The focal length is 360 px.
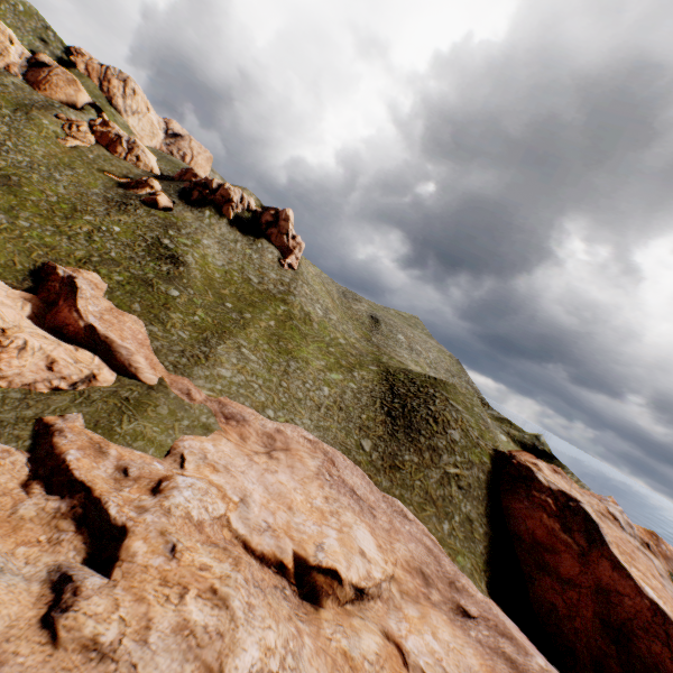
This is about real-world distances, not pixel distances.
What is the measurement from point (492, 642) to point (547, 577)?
14586 millimetres

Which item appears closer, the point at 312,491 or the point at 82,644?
the point at 82,644

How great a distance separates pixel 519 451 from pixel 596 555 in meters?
14.8

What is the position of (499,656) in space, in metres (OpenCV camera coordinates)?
(8.86, 17.37, 19.91)

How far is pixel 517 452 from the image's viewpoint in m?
44.2

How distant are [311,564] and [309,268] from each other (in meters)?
61.0

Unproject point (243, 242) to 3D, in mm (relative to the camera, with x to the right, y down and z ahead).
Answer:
(-16014, -16251, 61616)

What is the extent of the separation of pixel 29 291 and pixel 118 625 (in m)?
31.0

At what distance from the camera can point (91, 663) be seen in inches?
402

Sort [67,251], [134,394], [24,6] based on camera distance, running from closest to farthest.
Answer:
[134,394] → [67,251] → [24,6]

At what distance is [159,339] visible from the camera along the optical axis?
33060 millimetres

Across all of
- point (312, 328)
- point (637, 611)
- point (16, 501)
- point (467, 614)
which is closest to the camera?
point (16, 501)

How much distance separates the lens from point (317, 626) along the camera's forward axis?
16.9 m

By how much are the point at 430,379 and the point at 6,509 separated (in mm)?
41113

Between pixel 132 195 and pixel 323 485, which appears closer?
pixel 323 485

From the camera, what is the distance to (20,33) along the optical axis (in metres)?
72.7

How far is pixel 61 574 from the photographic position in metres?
12.9

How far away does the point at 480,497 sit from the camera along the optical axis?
118 ft

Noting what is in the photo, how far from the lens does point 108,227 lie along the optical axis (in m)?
45.5

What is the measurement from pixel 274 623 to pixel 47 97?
89.0 metres

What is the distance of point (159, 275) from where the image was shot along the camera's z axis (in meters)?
42.1

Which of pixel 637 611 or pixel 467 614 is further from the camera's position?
pixel 637 611

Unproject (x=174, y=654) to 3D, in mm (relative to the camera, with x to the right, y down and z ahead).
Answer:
(-5007, 9801, 11242)
